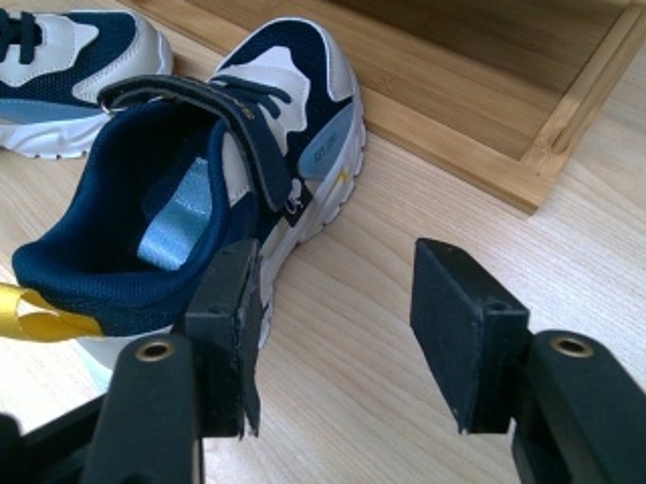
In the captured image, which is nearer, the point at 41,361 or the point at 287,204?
the point at 287,204

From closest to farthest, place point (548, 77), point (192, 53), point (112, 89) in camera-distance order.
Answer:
1. point (112, 89)
2. point (548, 77)
3. point (192, 53)

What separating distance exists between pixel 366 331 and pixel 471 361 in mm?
144

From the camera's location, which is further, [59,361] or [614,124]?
[614,124]

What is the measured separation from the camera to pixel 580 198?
0.24 metres

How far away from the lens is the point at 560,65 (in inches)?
10.74

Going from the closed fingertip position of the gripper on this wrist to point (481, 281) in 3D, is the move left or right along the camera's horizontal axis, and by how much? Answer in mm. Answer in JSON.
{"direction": "right", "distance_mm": 26}

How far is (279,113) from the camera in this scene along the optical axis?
7.81 inches

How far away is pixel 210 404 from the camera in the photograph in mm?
74

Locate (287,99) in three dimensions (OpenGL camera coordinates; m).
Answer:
(-0.017, 0.067, -0.205)

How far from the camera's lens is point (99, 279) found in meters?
0.13

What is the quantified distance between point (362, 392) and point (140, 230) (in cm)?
12.3

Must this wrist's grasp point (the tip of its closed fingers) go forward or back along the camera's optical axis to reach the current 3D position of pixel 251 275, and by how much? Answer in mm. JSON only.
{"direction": "back", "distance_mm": 21}

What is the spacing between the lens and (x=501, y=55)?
0.917 ft

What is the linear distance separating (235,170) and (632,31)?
0.27 meters

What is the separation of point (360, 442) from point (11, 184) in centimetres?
26.1

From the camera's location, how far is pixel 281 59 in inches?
8.83

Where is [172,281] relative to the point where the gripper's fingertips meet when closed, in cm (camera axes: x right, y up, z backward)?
(-5.4, -0.7, -3.2)

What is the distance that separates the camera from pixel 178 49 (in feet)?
1.02

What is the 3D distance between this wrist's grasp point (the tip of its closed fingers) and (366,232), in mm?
128

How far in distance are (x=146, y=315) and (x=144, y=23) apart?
20.5cm

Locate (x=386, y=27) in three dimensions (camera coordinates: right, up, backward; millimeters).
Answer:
(43, 145, -298)

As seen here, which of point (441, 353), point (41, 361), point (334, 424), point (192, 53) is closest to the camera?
point (441, 353)

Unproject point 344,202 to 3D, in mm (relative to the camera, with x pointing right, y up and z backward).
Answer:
(11, 22, -247)

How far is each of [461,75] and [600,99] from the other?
0.08 meters

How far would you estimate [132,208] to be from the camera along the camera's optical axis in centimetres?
18.1

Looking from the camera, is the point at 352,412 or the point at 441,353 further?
the point at 352,412
